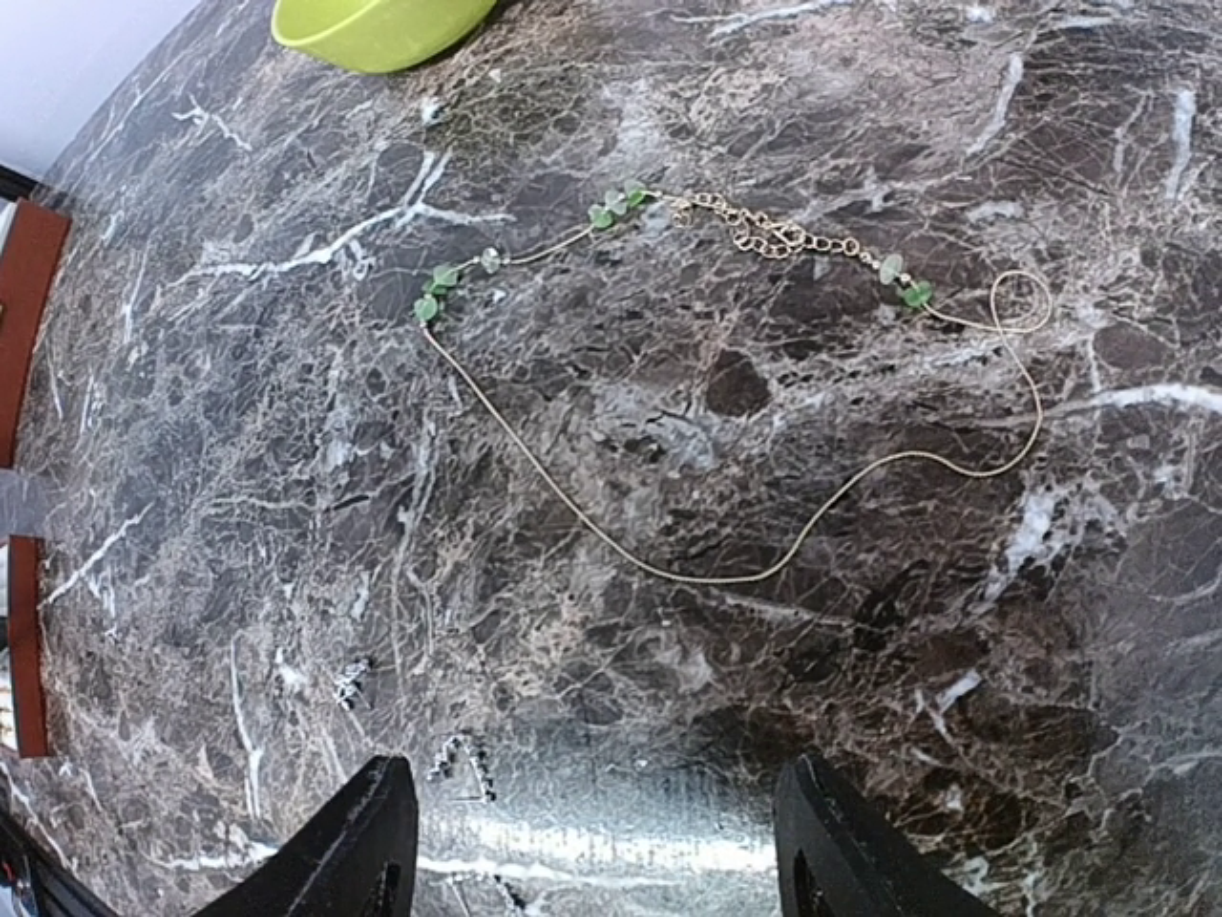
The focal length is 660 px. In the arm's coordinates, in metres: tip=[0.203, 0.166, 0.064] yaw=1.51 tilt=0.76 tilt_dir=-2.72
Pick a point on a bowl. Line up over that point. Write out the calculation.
Bowl: pixel (367, 37)
Where the gripper would land: (696, 726)
Gap right in the picture ≈ -0.093 m
Gap up in the picture ≈ 0.219 m
Picture right, in the arm's axes = (cos(yaw), sin(yaw)) = (cos(1.51), sin(1.51)) = (0.061, 0.998)
Picture up, in the arm's axes = (-sin(yaw), cos(yaw)) = (-0.998, 0.061)
Move = gap right × picture right + gap up × picture up = -0.093 × (0.061, 0.998) + 0.219 × (-0.998, 0.061) = (-0.224, -0.079) m
Goal = tip + move = (0.203, 0.166) + (-0.224, -0.079) = (-0.021, 0.087) m
Length of the move = √((-0.224)² + (-0.079)²) = 0.238 m
Lined up before the move (within 0.02 m)? 0.238 ≥ 0.02, so no
